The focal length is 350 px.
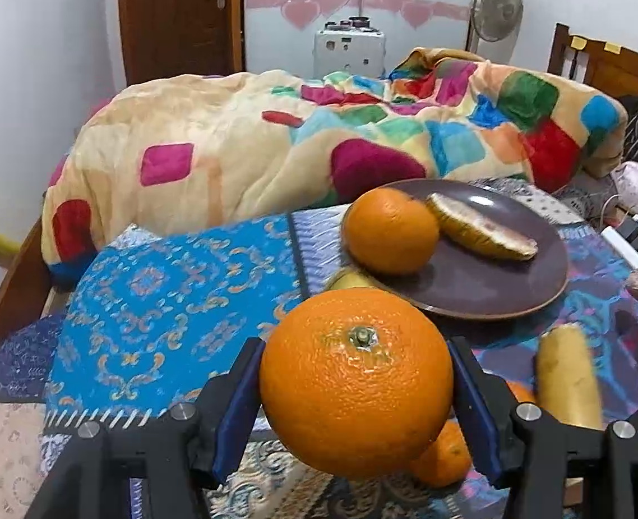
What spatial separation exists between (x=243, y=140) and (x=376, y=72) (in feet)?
4.35

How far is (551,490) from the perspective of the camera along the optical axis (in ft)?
0.14

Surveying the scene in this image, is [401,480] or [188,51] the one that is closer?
[401,480]

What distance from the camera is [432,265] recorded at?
258mm

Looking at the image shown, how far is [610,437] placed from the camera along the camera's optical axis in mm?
50

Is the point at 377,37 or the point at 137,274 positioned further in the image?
the point at 377,37

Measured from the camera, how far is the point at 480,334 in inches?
8.20

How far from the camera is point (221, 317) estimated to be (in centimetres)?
23.5

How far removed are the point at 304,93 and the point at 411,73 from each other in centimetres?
44.5

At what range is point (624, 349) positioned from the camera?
178mm

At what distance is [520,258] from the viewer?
0.24m

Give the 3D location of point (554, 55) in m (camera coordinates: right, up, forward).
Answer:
(1.128, 1.021, 1.181)

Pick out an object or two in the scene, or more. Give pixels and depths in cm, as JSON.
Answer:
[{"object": "brown plate", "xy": [491, 281], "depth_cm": 23.9}, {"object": "pomelo wedge", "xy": [478, 227], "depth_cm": 25.5}]

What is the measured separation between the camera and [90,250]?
51.3cm

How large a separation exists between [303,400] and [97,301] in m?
0.25

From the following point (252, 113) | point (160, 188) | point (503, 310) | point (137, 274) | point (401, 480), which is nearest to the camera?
point (401, 480)

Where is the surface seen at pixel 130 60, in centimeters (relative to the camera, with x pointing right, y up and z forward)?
(-147.5, 147.2, 199.9)

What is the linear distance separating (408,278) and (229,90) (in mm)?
781
